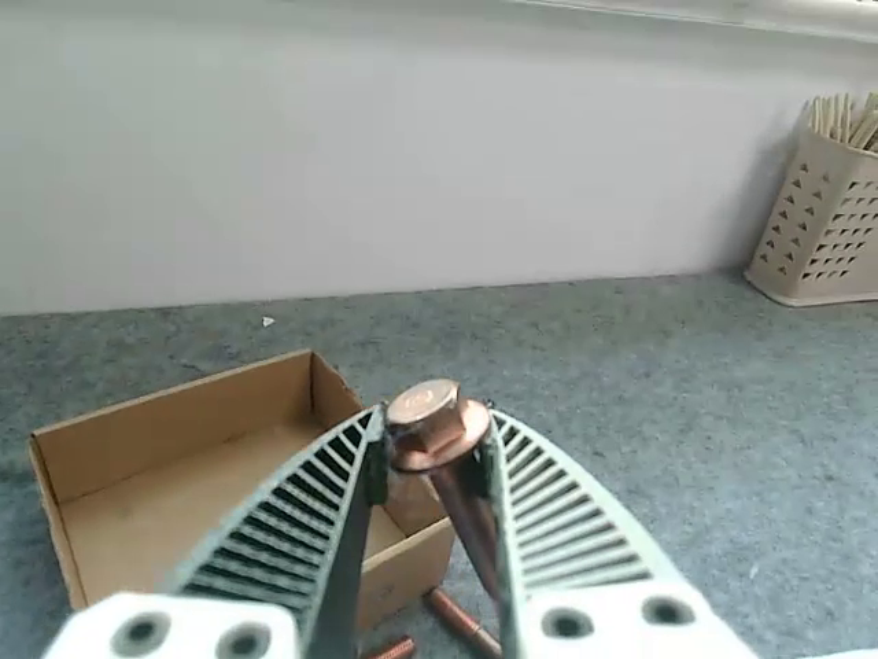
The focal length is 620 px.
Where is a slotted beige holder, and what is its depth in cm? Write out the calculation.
Location: (829, 207)
Endpoints: (804, 305), (858, 151)
Apparent span = sqrt((858 - 804)^2 + (305 - 151)^2) = 163 px
Physical span ≈ 16.0 cm
Depth = focal length * physical span / apparent span = 620 * 16.0 / 163 = 60.9 cm
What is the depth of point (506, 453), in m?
0.113
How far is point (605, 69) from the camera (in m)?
0.505
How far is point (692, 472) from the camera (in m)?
0.414
